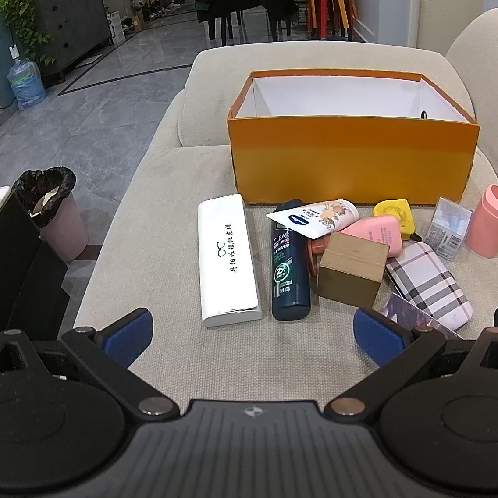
Does a 4 cm opening suffice to grasp the small brown cardboard box @ (352, 263) across its width? Answer: nope
Let me know the depth of the beige sofa seat @ (147, 261). Tell me briefly. Answer: About 37.7 cm.
